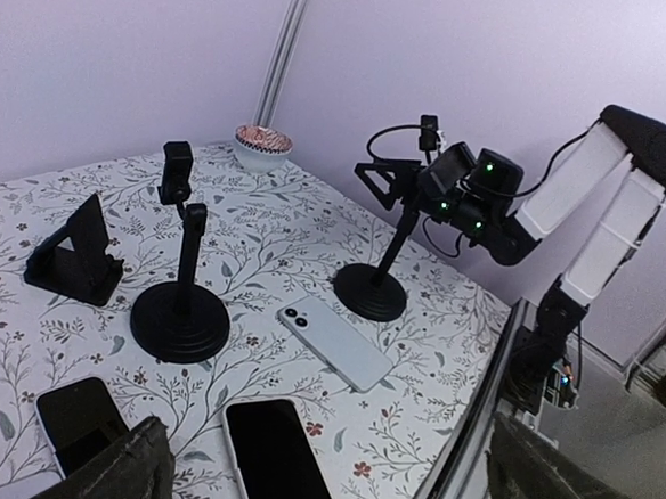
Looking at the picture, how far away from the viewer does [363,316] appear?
0.523m

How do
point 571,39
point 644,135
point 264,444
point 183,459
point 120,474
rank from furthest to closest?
1. point 571,39
2. point 644,135
3. point 264,444
4. point 183,459
5. point 120,474

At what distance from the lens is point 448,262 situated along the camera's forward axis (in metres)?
0.789

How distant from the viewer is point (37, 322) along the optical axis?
32.2 cm

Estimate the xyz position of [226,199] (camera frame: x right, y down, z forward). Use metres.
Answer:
(-0.184, -0.086, 0.653)

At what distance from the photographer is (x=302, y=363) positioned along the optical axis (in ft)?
1.380

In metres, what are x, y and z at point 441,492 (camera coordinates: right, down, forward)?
(0.111, 0.248, 0.333)

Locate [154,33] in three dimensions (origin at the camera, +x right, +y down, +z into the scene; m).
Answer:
(-0.316, -0.383, 0.567)

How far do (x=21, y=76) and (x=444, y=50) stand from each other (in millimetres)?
740

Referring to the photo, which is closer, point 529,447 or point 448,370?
point 529,447

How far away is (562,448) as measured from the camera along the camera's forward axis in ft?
1.377

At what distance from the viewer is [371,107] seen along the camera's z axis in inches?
31.04

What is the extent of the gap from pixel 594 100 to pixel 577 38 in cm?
11.6

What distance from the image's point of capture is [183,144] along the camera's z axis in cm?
35.2

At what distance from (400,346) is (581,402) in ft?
1.099

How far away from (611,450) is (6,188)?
3.355 ft

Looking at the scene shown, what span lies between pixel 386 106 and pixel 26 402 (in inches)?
30.56

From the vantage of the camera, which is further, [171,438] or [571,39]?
[571,39]

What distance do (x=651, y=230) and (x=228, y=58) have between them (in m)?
0.910

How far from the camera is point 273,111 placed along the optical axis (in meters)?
0.924

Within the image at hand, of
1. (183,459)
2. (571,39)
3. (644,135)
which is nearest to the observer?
(183,459)

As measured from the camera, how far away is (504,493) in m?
0.080

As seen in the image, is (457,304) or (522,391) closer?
(522,391)
